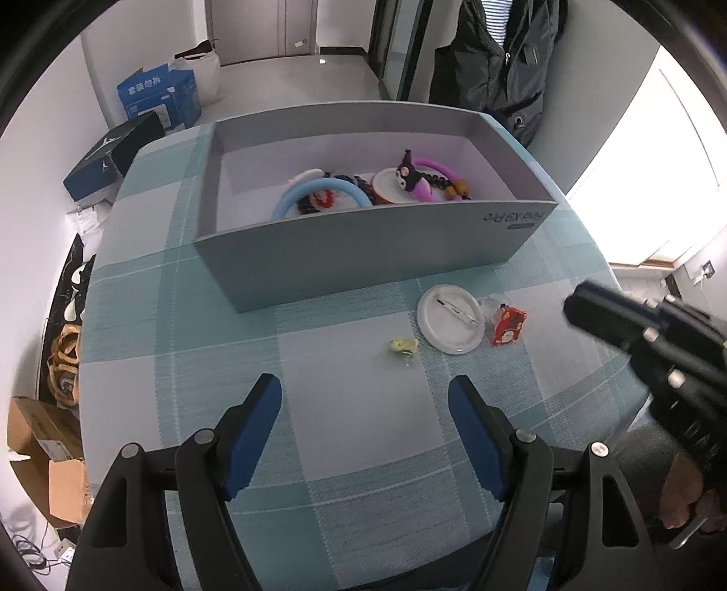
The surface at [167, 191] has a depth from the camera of 6.8 inches.
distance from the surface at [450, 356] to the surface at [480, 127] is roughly 6.5 inches
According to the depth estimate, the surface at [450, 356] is 5.8 inches from the camera.
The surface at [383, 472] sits 4.6 inches from the camera.
